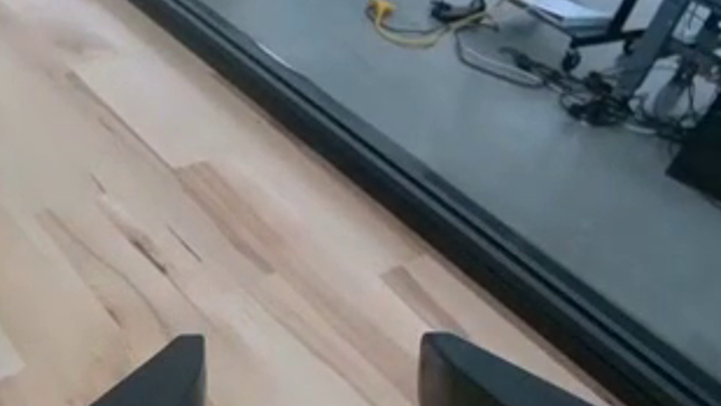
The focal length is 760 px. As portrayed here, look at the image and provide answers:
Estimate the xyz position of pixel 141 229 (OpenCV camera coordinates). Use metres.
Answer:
(-0.108, 0.013, 0.363)

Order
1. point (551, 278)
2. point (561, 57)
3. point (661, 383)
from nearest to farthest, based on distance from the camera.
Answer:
point (661, 383) < point (551, 278) < point (561, 57)

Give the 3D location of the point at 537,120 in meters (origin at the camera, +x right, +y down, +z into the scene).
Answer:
(0.599, -0.284, 2.764)

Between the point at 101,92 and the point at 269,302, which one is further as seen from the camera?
the point at 101,92

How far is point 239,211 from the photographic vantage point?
1.311 ft

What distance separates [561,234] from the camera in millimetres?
2193

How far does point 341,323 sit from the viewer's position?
0.356 metres

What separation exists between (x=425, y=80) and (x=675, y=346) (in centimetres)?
127.1

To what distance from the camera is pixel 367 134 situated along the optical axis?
480 millimetres

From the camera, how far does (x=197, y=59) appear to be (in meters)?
0.526

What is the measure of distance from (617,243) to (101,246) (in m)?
2.063

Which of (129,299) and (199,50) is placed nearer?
(129,299)

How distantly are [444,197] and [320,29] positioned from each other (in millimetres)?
2548

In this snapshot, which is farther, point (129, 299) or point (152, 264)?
point (152, 264)

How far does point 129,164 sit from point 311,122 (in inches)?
4.91

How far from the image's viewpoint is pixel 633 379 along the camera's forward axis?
0.374m

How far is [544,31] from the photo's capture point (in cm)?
347.0

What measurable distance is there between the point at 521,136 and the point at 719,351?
3.092 ft

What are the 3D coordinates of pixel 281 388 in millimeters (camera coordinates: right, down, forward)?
(-34, 77, 312)

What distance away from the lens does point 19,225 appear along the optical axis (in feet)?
1.109

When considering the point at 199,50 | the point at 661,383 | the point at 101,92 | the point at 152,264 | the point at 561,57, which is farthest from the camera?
the point at 561,57

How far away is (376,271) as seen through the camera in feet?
1.297

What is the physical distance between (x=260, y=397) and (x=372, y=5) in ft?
9.982
